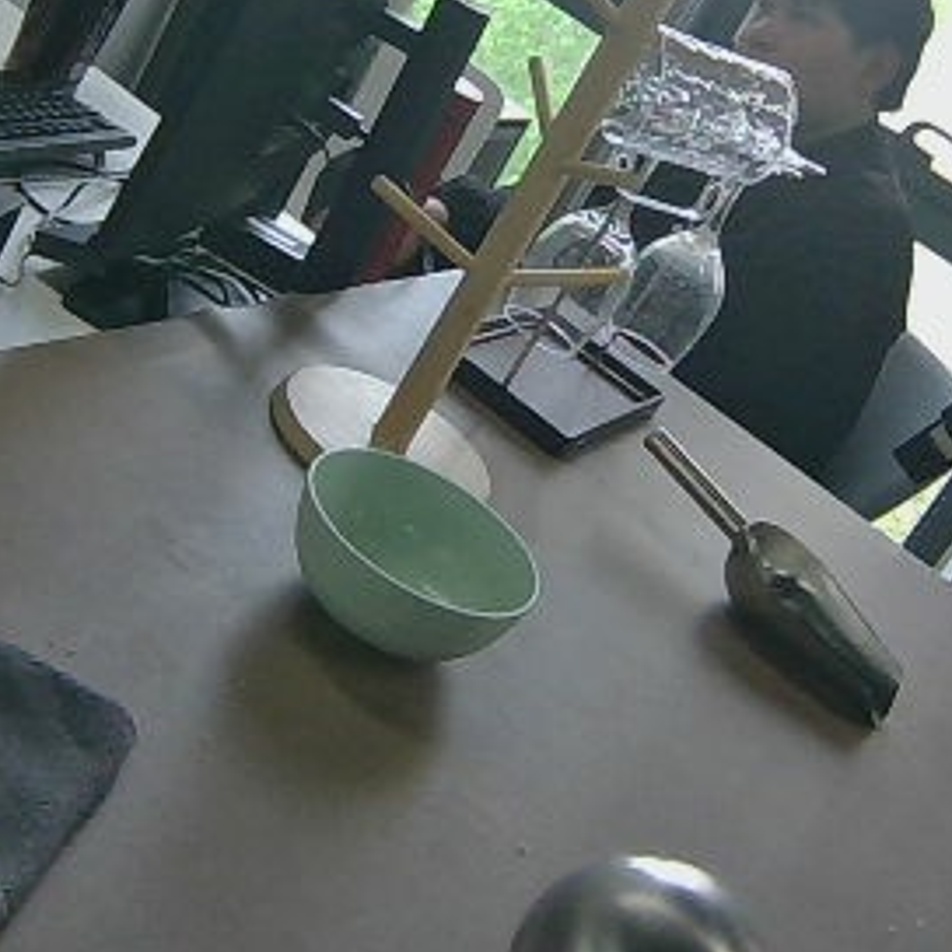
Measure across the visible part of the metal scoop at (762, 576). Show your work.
Real size ≈ 6.5 cm
Edges: (733, 602), (802, 542)
Size in pixels = √((802 − 733)² + (602 − 542)²) = 91 px
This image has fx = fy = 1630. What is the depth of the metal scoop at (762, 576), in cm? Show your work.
Depth = focal length × real size / size in pixels = 1630 × 6.5 / 91 = 116.4 cm
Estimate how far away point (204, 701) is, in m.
0.722
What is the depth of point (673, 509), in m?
1.181
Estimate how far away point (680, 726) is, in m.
0.924
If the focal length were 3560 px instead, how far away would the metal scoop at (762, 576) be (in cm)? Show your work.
Depth = focal length × real size / size in pixels = 3560 × 6.5 / 91 = 254.3 cm
